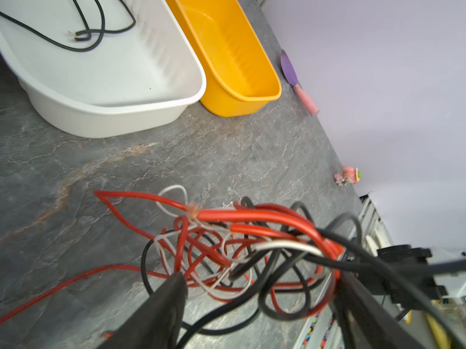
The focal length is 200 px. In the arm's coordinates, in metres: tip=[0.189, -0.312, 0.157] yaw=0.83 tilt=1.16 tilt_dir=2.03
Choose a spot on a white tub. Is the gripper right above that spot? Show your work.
White tub: at (119, 89)
Going straight down, the gripper lands at: (254, 285)
Gap right in the image ~ -0.095 m
Gap up in the image ~ 0.197 m
Image right, in the arm's axes = (cos(yaw), sin(yaw)) = (cos(0.83), sin(0.83)) = (0.675, 0.738)
Image up, in the arm's axes = (-sin(yaw), cos(yaw)) = (-0.738, 0.675)
Move = gap right * image right + gap up * image up = -0.095 * (0.675, 0.738) + 0.197 * (-0.738, 0.675) = (-0.210, 0.063) m
Target = tip + move = (0.189, -0.312) + (-0.210, 0.063) = (-0.021, -0.249) m
Distance to move = sqrt((-0.210)**2 + 0.063**2) = 0.219 m
Lined up (within 0.02 m)? 0.219 >= 0.02, so no
